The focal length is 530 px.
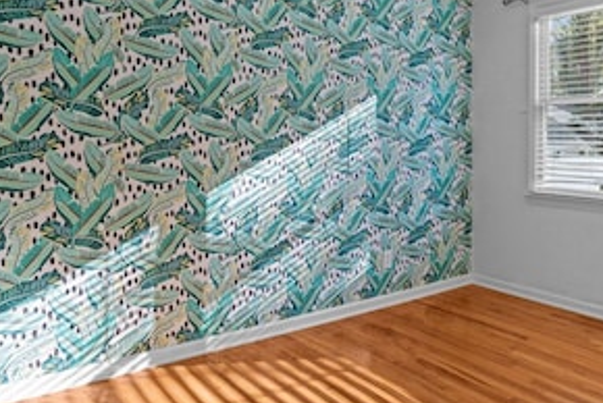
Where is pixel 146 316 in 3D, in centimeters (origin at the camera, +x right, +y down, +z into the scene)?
(-84, 60, 297)

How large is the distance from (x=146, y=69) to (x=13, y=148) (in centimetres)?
75

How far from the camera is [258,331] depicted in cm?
342

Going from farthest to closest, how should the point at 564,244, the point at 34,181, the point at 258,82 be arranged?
the point at 564,244, the point at 258,82, the point at 34,181

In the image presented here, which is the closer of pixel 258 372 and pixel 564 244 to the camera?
pixel 258 372

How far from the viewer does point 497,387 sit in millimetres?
2762

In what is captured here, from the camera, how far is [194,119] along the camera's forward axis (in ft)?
9.77

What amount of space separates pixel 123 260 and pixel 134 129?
689mm

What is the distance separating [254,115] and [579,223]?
244cm

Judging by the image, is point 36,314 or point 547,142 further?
point 547,142

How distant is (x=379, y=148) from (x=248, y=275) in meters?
1.34

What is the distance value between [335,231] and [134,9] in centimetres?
193

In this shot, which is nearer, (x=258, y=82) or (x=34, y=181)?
(x=34, y=181)

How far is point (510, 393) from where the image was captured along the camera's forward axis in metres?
2.70

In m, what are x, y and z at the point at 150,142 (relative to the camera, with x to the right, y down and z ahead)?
(-0.81, -0.34, 2.85)

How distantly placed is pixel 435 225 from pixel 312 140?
4.62ft

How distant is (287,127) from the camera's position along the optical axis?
11.0 feet

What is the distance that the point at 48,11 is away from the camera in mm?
2482

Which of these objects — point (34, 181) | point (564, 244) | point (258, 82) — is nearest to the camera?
point (34, 181)

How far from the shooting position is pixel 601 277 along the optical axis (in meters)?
3.71

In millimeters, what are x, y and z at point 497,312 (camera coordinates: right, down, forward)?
(1392, 756, 3861)

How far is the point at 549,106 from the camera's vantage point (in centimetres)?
393

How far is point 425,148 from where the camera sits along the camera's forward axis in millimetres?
4149
